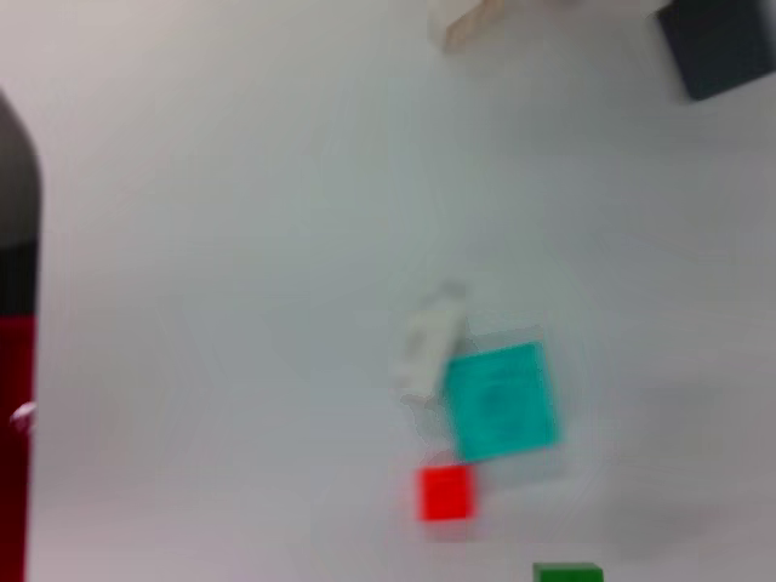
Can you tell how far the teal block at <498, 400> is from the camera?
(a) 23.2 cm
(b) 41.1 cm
(a)
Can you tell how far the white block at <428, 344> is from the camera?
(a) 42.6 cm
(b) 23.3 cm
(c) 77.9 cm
(b)
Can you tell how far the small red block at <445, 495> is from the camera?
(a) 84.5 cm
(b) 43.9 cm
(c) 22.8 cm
(c)
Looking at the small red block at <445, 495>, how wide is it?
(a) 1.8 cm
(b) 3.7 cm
(a)
